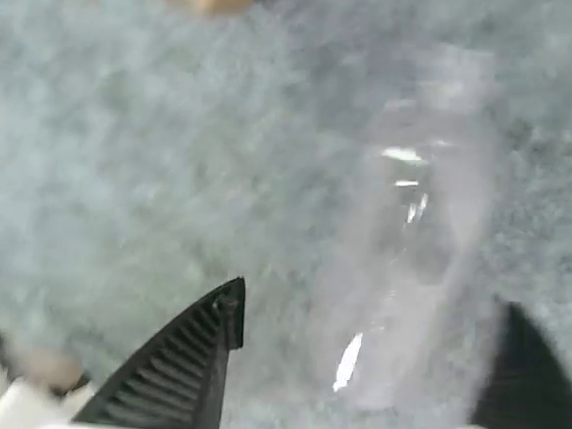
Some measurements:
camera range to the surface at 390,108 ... 139 mm
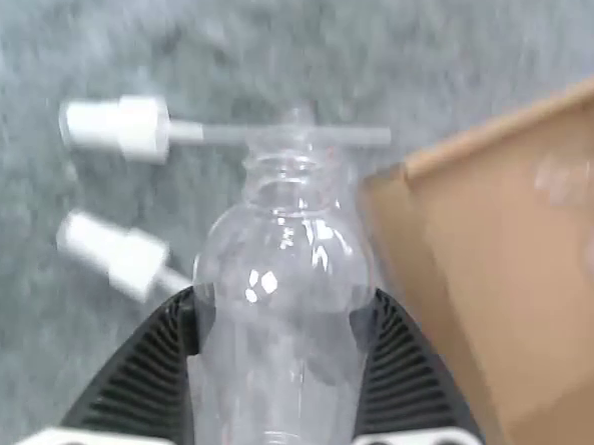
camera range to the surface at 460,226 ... 247 mm
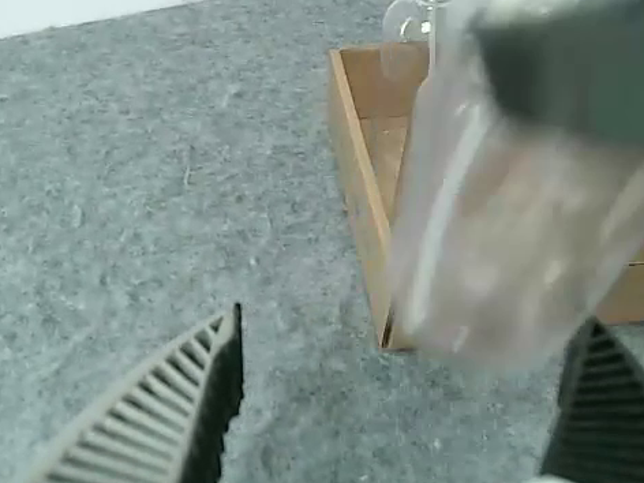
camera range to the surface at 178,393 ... 97 mm
